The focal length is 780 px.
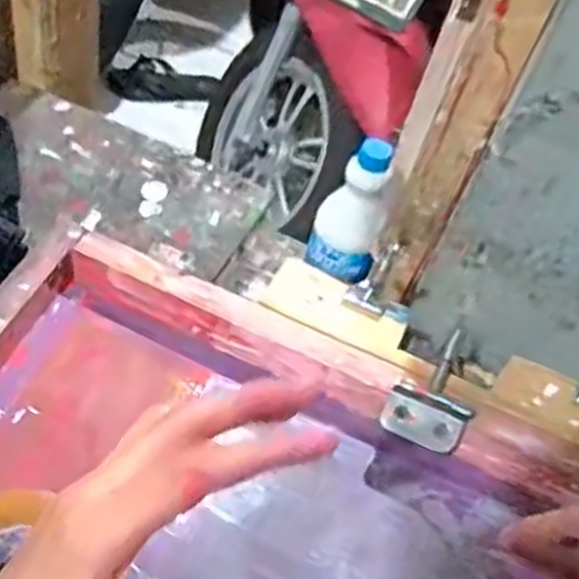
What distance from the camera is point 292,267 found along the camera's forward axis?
71.7 cm

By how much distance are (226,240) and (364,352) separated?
7.38 inches

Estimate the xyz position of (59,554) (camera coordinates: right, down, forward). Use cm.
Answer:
(-7.5, 8.8, 24.2)

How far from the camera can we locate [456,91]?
70.9 cm

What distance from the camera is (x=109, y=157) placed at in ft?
2.65

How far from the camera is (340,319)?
2.237 ft

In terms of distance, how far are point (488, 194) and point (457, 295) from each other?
123 millimetres

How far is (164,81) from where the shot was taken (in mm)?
1890

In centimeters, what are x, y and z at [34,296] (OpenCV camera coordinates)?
(-22.2, 0.6, 65.8)

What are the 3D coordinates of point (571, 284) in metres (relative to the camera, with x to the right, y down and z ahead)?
(0.251, 0.001, 0.771)

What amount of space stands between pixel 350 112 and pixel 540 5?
2.166 feet

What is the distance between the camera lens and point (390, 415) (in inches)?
24.15

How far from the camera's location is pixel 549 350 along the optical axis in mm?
813

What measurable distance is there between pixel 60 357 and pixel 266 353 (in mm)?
175

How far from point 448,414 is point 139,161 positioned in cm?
40.7

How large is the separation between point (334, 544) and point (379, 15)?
840 millimetres

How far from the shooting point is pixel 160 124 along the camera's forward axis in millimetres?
1751

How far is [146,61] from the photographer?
74.34 inches
